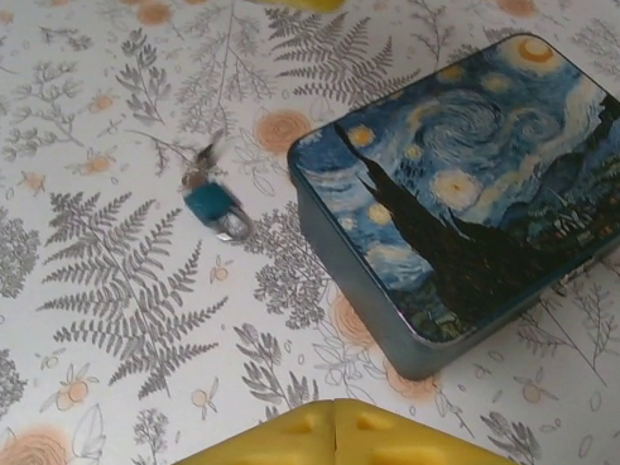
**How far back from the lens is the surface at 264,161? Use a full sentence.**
The estimated depth of the surface at 264,161 from the camera is 34.4 centimeters.

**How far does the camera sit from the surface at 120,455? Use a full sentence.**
The range from the camera to the surface at 120,455 is 25.4 centimeters.

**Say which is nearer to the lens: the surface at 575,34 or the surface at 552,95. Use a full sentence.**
Between the surface at 575,34 and the surface at 552,95, the one more in the foreground is the surface at 552,95.

